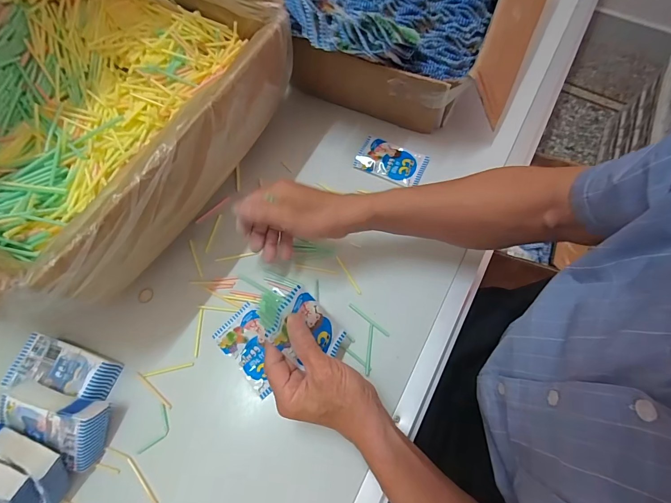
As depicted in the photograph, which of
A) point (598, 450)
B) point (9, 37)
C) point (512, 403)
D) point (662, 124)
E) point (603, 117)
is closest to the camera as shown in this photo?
point (598, 450)

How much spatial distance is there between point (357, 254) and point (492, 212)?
0.598 ft

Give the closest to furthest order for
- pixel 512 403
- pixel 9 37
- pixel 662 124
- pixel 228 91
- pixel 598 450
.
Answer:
pixel 598 450, pixel 512 403, pixel 228 91, pixel 9 37, pixel 662 124

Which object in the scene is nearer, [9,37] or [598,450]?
[598,450]

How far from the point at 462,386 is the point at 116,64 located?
660 mm

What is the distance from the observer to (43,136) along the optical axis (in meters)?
0.389

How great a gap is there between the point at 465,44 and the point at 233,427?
63.0cm

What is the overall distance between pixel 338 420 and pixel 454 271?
0.854 feet

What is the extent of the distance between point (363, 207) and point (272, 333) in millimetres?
160

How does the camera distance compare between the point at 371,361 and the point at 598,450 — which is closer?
the point at 598,450

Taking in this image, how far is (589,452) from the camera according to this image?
0.685 ft

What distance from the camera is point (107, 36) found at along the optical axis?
16.88 inches

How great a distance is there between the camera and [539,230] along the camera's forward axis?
1.175 feet

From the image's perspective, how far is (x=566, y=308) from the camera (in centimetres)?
29.7

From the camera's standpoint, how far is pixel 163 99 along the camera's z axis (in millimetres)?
411

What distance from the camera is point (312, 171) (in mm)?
536

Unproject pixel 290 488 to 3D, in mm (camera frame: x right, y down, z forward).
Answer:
(-60, 317, 443)

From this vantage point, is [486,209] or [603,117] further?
[603,117]

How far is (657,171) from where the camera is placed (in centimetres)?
25.0

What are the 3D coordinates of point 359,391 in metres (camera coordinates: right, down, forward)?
(0.022, 0.131, 0.313)

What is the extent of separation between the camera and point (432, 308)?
0.452 meters

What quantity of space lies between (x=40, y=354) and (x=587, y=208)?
60.8cm

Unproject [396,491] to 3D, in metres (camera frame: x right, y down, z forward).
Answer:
(0.054, 0.213, 0.294)
